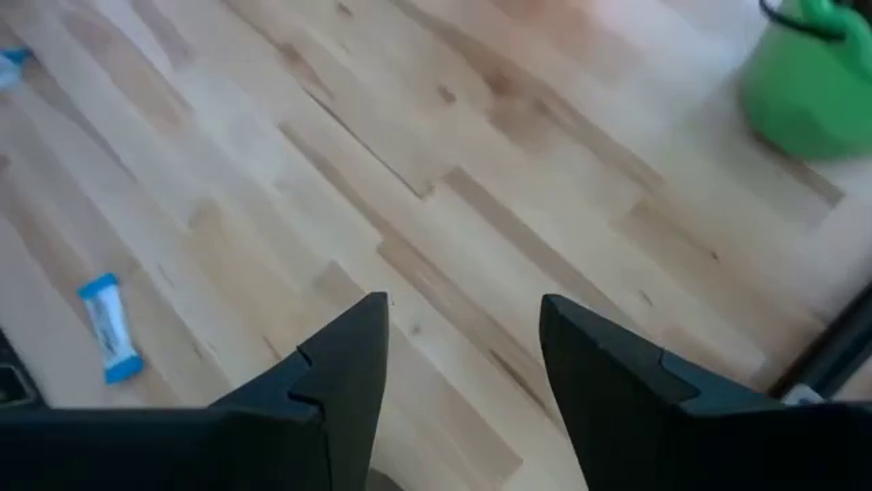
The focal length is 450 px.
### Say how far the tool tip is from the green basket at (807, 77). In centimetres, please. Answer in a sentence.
The distance from the fingertips to the green basket at (807, 77) is 28.2 centimetres.

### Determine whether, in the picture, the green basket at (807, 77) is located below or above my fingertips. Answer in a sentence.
In the picture, the green basket at (807, 77) is above the fingertips.

